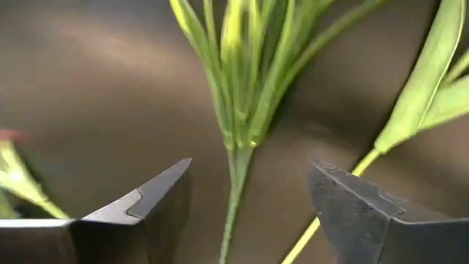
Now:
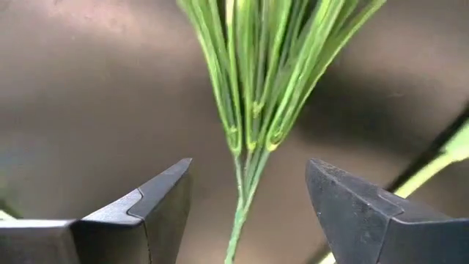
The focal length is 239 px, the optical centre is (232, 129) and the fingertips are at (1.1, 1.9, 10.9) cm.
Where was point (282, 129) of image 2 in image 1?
[259, 130]
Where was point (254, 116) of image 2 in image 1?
[242, 123]
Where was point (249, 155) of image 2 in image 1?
[239, 151]
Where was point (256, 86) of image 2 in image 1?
[243, 100]
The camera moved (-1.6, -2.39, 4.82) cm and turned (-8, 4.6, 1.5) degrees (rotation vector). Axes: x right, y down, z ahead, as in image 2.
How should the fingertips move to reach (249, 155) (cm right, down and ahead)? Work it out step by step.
Match in image 1: (239, 151)
Lens distortion: small
With the camera's turn undone = (239, 151) rotated by (8, -4.6, -1.5) degrees = (220, 118)
Disparity in y = 118 - 155 = -37 px
Pixels from centre = 118 - 129 = -11 px
Depth = (focal length · move down - pixels from centre · move ahead) / disparity = (239 · (-2.39) - (-11) · 4.82) / (-37) = (-571.21 - (-53.02)) / (-37) = -518.19 / (-37) = 14.0 cm
Right of the camera = (x - centre x) · depth / focal length = (249 - 232) · 14.0 / 239 = 1.0 cm
Down from the camera = (y - centre y) · depth / focal length = (155 - 129) · 14.0 / 239 = 1.5 cm
From the fingertips = (right, down, depth) - fingertips = (1.0, 1.5, 14.0) - (1.1, 1.9, 10.9) = (-0.1, -0.4, 3.1) cm
Would closing now pinch that exact spot? no
